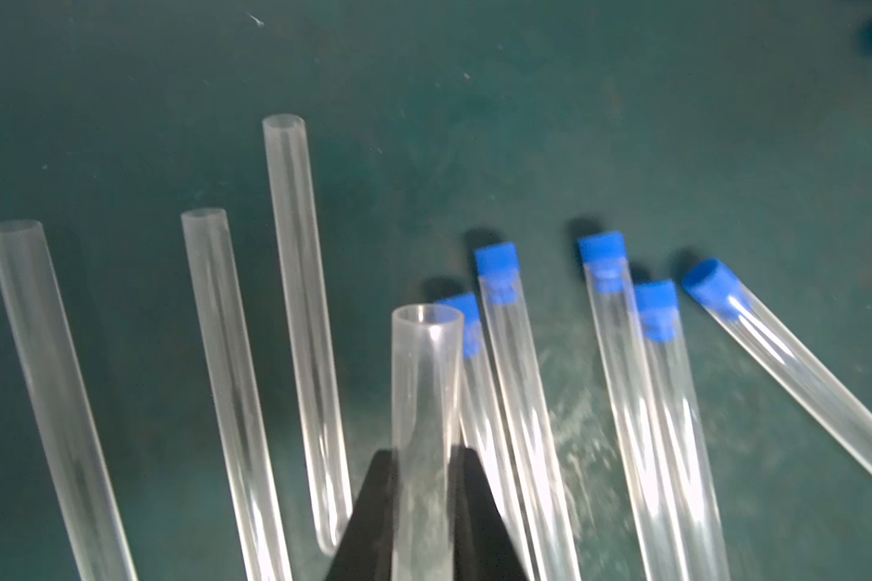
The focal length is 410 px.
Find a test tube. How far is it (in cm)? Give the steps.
Position in the image: (15, 238)
Edge pixels: (39, 432), (92, 418)
Apparent span = √((92 − 39)² + (432 − 418)²) = 55 px
Real span ≈ 1.9 cm
Depth = focal length × real span ÷ apparent span = 410 × 1.9 ÷ 55 = 14.2 cm
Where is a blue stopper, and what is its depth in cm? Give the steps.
Position in the image: (654, 294)
Edge pixels: (653, 282), (662, 341)
Apparent span = √((662 − 653)² + (341 − 282)²) = 60 px
Real span ≈ 2.2 cm
Depth = focal length × real span ÷ apparent span = 410 × 2.2 ÷ 60 = 15.0 cm
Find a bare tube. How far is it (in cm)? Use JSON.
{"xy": [422, 457], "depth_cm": 9.1}
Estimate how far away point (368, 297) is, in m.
0.151
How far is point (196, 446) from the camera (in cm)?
14.7
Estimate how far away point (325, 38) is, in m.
0.156
